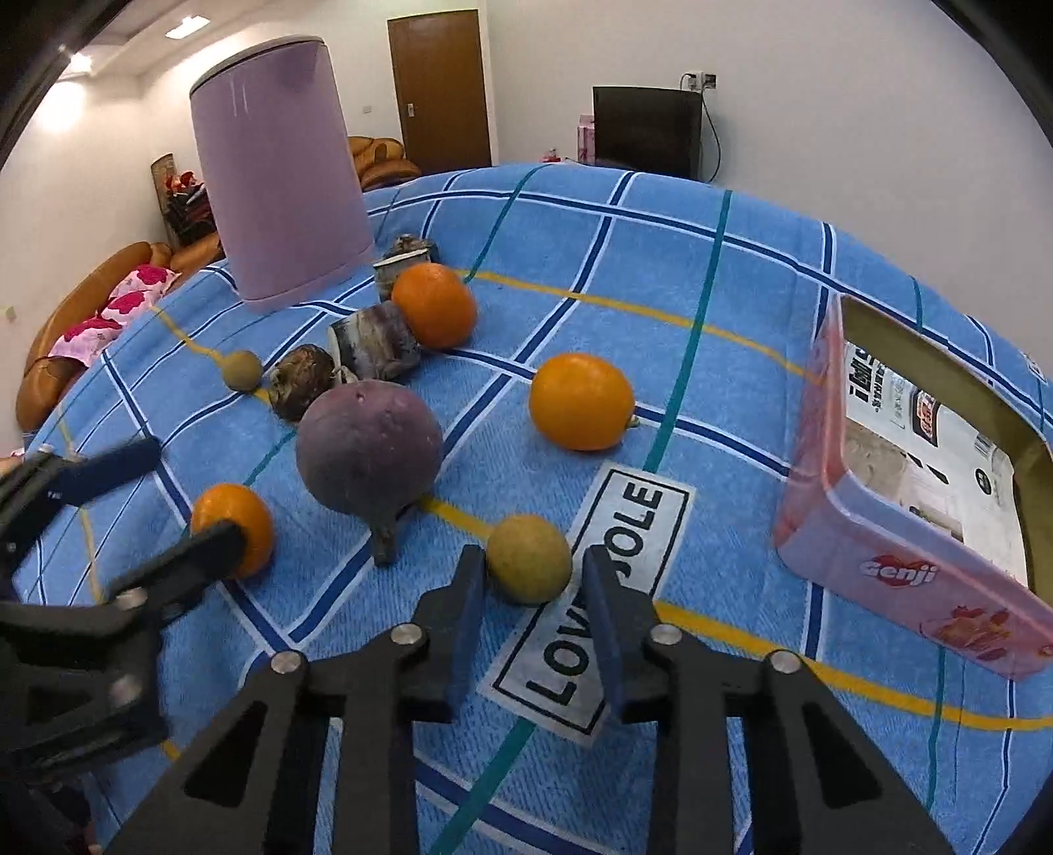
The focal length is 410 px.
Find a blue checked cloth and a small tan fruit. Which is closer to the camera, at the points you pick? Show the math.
Blue checked cloth: at (609, 235), depth ≈ 24.4 cm
Small tan fruit: at (528, 553), depth ≈ 10.9 cm
Comparison: 10.9 < 24.4
Closer: small tan fruit
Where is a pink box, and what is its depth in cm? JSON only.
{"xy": [842, 535], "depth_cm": 9.4}
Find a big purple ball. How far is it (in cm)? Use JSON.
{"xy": [367, 440], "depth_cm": 11.2}
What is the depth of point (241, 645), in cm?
10.6
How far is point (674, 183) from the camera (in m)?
0.24
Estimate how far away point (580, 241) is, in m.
0.25
